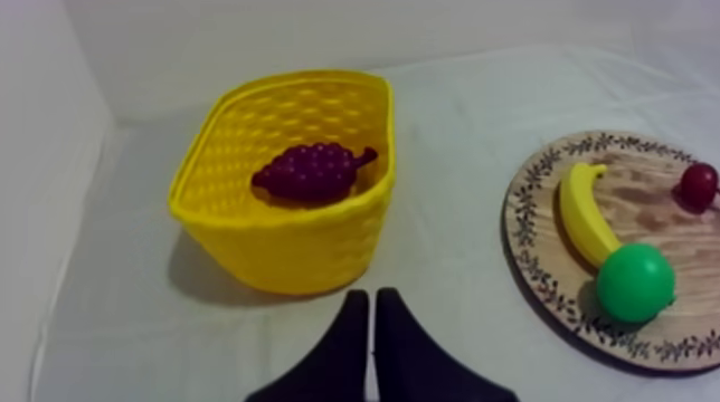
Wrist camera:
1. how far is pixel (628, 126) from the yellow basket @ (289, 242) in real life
Roughly 48.6 centimetres
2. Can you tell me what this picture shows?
A dark gripper reaches over a pale surface with a yellow basket holding a purple toy bunch of grapes, next to a round wooden board with a toy banana, a round green object and a small dark red fruit.
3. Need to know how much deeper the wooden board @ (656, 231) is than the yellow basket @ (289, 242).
Roughly 6.3 centimetres
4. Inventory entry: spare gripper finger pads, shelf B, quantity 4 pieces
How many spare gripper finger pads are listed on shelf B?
4 pieces
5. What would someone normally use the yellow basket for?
It is normally used for holding, storing or carrying small items.
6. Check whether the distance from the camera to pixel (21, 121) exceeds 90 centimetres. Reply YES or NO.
NO
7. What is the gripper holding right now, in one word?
Nothing
